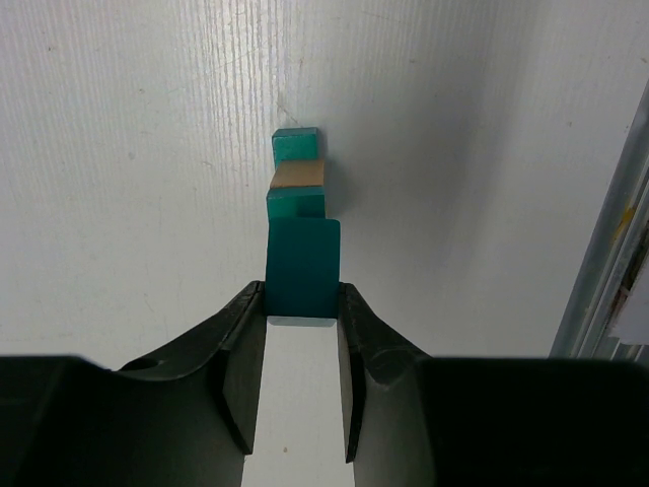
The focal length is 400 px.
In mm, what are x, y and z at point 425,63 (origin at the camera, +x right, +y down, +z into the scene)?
(61, -103, 223)

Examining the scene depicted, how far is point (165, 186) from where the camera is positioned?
259 millimetres

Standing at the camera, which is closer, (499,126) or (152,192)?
(499,126)

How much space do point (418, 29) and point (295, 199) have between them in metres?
0.125

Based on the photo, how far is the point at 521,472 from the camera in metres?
0.028

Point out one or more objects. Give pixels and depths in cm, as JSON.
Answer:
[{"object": "metal rail", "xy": [608, 254], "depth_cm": 27.3}, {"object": "larger teal block", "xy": [302, 266], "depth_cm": 14.5}, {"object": "wood block tower", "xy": [298, 188], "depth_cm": 18.0}]

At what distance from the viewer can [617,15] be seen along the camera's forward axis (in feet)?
0.689

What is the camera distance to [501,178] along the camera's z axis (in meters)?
0.250

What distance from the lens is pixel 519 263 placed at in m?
0.276

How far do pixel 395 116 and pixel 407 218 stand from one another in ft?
0.218

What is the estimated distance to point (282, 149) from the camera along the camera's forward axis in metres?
0.223

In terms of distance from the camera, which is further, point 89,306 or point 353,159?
point 89,306

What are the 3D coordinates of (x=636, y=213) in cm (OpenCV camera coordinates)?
(21.2, -2.2, 26.1)

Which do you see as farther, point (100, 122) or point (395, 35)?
point (100, 122)

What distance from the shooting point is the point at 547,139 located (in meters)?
0.239

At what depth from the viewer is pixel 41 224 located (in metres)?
0.274

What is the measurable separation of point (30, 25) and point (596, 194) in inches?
13.89

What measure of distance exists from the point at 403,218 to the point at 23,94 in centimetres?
24.6
